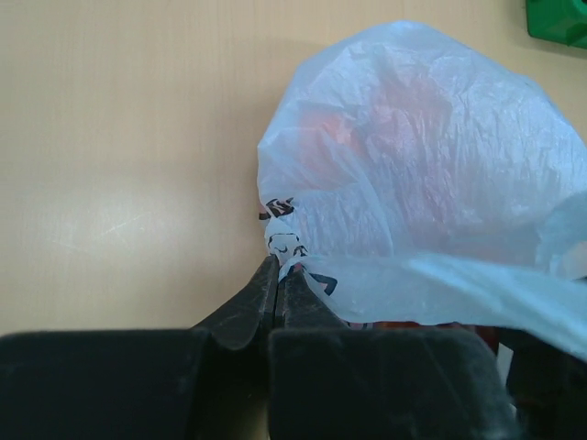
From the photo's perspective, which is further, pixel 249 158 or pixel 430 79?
pixel 249 158

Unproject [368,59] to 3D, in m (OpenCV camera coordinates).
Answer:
(0.048, -0.110, 0.236)

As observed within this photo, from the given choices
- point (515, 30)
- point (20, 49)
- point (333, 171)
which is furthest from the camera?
point (515, 30)

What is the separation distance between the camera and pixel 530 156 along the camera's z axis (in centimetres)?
22.2

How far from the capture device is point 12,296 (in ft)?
0.806

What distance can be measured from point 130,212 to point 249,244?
9.5 cm

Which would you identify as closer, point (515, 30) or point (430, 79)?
point (430, 79)

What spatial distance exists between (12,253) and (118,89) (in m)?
0.143

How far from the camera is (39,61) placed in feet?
0.868

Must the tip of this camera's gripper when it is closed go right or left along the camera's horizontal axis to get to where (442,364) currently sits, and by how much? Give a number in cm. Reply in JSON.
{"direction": "right", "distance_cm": 1.9}

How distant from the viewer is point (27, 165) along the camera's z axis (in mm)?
256

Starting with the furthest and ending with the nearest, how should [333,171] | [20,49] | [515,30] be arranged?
[515,30] > [20,49] > [333,171]

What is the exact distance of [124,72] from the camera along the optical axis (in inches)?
11.09

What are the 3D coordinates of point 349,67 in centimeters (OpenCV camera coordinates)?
(3.5, -10.4, 23.6)

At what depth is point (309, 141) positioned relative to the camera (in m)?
0.225

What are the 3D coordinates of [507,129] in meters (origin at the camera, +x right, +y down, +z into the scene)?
(0.134, -0.061, 0.225)

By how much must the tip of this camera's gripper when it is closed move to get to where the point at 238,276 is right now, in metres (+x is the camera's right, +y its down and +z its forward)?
(-0.041, 0.026, 0.144)

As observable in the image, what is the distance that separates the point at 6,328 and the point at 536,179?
0.361 m

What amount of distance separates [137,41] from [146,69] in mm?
24

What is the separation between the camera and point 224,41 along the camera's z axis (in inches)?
12.17

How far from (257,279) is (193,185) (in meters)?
0.193

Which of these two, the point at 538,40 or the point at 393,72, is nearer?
the point at 393,72

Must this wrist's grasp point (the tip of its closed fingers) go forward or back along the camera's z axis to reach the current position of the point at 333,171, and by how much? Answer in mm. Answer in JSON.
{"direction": "forward", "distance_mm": 73}

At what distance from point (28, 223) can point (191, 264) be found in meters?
0.116

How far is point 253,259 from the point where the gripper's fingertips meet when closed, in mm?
152

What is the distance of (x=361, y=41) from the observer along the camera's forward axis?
0.778 feet

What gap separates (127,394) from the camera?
1.22 inches
